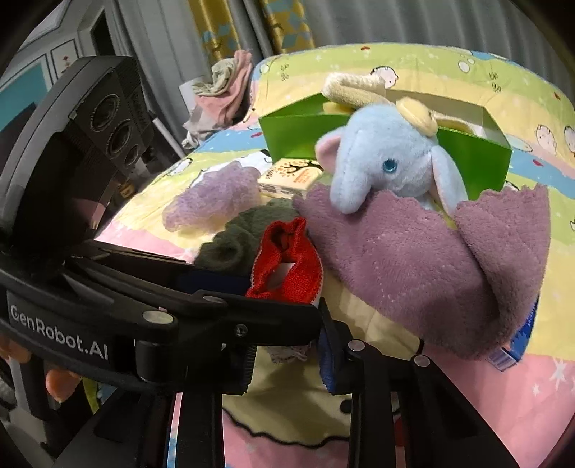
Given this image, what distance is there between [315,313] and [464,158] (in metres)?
0.163

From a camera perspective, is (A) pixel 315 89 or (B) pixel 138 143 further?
(A) pixel 315 89

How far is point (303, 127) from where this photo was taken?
20.8 cm

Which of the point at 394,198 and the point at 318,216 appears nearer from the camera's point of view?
the point at 394,198

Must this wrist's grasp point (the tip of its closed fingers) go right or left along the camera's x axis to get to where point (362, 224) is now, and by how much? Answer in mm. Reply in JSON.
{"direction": "right", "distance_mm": 42}

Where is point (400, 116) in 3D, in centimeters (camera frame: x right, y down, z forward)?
(6.5, -7.3, 9.6)

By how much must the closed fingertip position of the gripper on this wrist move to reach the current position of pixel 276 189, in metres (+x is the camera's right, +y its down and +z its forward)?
(-0.011, -0.096, 0.096)

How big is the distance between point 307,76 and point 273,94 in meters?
0.114

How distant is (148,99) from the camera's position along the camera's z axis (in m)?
1.164

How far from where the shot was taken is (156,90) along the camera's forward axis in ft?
3.639

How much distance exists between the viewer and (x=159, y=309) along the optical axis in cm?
5.2

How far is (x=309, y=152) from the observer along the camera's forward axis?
0.229 m

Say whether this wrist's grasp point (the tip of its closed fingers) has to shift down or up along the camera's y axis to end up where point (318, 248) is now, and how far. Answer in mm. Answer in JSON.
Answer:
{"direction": "up", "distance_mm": 36}

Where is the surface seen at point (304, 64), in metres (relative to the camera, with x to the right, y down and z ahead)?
(0.053, -0.493, 0.453)

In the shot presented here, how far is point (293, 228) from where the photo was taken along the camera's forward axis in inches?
4.49

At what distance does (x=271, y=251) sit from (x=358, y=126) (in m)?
0.085

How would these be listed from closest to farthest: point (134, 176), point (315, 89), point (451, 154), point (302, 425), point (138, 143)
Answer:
point (302, 425)
point (138, 143)
point (451, 154)
point (315, 89)
point (134, 176)

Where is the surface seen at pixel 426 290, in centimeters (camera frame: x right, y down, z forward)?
(6.3, 1.9, 8.3)

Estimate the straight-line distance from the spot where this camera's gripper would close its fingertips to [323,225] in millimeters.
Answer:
56

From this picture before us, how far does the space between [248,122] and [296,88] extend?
0.546 ft

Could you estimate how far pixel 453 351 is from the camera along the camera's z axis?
0.234ft

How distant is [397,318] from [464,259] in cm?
4.4

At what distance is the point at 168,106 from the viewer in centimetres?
119.6

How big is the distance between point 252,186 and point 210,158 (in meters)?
0.243

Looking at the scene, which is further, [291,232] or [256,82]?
[256,82]

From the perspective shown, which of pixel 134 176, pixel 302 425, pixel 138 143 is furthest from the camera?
pixel 134 176

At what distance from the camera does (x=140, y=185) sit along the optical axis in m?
1.936
